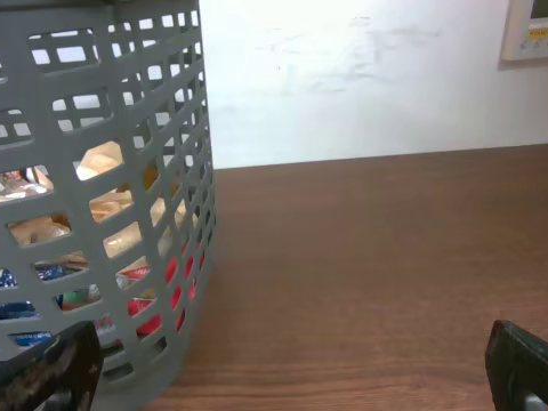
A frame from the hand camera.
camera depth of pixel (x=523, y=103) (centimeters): 57.1
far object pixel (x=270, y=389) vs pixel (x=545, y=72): pixel (x=545, y=72)
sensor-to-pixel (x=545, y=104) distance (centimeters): 57.0
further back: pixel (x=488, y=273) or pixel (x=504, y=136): pixel (x=504, y=136)
